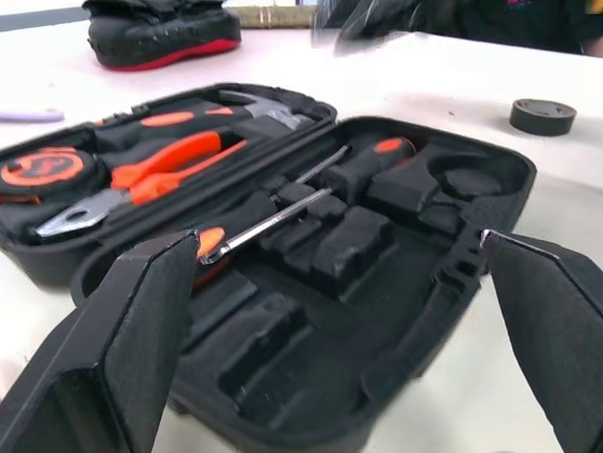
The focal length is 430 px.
Prompt: What distance is the surface at [200, 203] from the camera at (cm)?
Response: The surface at [200, 203] has a depth from the camera of 21.9 centimeters.

Prompt: the depth at the surface at [573, 202] (cm)?
Response: Relative to the camera, the surface at [573, 202] sits at a depth of 26.8 centimeters.

Prompt: i need the depth for the surface at [310, 267]
(in cm)
Response: In this image, the depth of the surface at [310, 267] is roughly 19.5 centimeters.

Prompt: Give an estimate of the distance between the surface at [310, 267] and the surface at [200, 203]. (in cm)
Response: Going straight from the surface at [310, 267] to the surface at [200, 203] covers 6.8 centimeters.

Prompt: Which of the surface at [295, 404] and the surface at [210, 5] is at the greater distance from the camera?
Response: Comparing the surface at [295, 404] with the surface at [210, 5], the object at greater depth is the surface at [210, 5].

